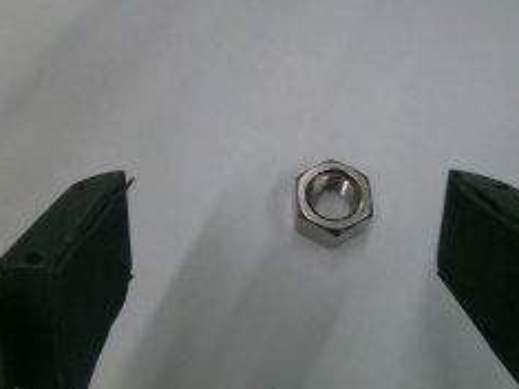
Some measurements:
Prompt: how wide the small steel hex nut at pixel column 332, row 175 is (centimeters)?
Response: 2.0cm

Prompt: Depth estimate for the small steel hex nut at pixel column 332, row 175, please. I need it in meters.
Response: 0.134m

